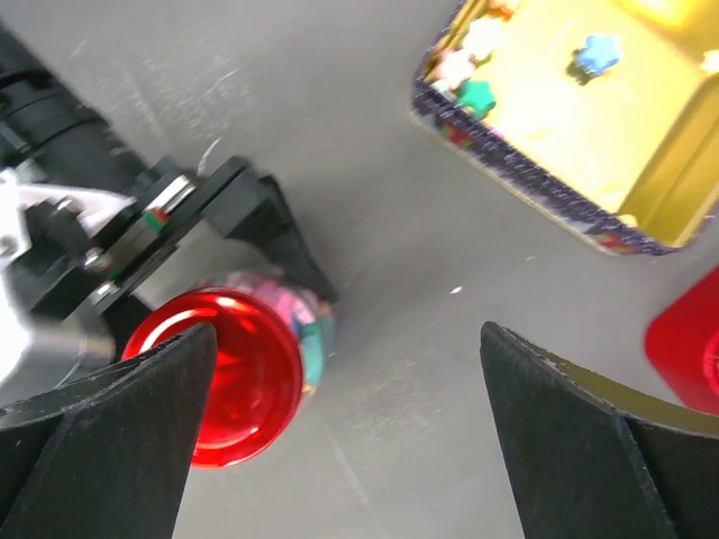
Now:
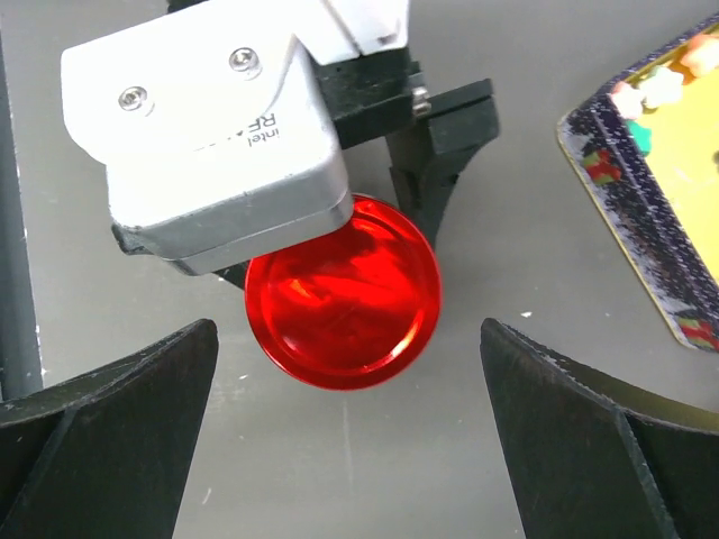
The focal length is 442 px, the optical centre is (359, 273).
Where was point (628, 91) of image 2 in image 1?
[452, 56]
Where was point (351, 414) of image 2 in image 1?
[340, 445]
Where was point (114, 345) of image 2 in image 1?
hidden
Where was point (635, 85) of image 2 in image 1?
[457, 46]
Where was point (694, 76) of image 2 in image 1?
[508, 13]
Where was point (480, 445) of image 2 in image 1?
[466, 423]
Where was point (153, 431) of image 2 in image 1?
on the gripper
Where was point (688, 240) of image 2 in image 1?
[548, 175]
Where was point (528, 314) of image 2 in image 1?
[458, 289]
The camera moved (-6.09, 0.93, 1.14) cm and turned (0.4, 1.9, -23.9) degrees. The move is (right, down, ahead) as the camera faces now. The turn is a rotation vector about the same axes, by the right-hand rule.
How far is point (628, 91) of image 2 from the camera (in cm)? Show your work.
Match in image 1: (452, 56)
Lens distortion: small
With the camera's turn undone = (452, 56) rotated by (-0.4, -1.9, 23.9) degrees = (515, 114)
Disparity in x = 515 - 628 = -113 px
Pixels from centre = 515 - 359 = 156 px
Depth = (focal length · move right - pixels from centre · move ahead) / disparity = (442 · (-6.09) - 156 · 1.14) / (-113) = (-2691.78 - 177.84) / (-113) = -2869.62 / (-113) = 25.4 cm
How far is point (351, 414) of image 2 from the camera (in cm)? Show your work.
Match in image 1: (340, 445)
Lens distortion: small
With the camera's turn undone = (340, 445) rotated by (-0.4, -1.9, 23.9) degrees = (256, 424)
Disparity in x = 256 - 351 = -95 px
Pixels from centre = 256 - 359 = -103 px
Depth = (focal length · move right - pixels from centre · move ahead) / disparity = (442 · (-6.09) - (-103) · 1.14) / (-95) = (-2691.78 - (-117.42)) / (-95) = -2574.36 / (-95) = 27.1 cm
